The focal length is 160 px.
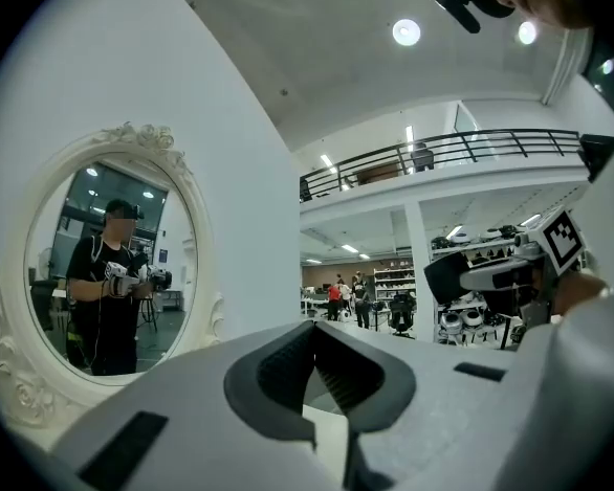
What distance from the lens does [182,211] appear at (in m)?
0.396

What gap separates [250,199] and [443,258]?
26.35 inches

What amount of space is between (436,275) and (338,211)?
280.8 cm

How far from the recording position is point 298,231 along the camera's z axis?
3.307 ft

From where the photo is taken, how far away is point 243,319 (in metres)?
0.530

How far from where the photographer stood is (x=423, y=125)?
9.930 ft

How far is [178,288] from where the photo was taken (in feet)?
1.198

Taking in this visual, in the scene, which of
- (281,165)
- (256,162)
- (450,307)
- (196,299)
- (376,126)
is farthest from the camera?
(376,126)

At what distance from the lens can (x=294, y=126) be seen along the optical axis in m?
3.806

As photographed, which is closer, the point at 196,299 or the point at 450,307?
the point at 196,299

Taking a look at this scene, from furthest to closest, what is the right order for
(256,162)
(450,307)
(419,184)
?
(419,184), (450,307), (256,162)

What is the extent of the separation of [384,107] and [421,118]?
1.156 m

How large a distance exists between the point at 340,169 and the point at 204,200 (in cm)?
337.0

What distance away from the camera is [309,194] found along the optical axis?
11.867 feet

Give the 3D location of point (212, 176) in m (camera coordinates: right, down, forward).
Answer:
(-0.325, -0.237, 0.472)

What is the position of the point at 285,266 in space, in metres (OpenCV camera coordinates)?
(-0.114, 0.111, 0.828)

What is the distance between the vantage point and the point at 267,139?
797 millimetres

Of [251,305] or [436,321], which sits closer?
[251,305]

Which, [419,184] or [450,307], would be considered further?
[419,184]

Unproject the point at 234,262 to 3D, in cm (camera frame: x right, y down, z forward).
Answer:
(-25.9, 6.0, 53.3)

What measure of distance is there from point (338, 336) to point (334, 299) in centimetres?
525.2

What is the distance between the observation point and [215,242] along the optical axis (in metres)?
0.469

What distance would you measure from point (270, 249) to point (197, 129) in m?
0.573
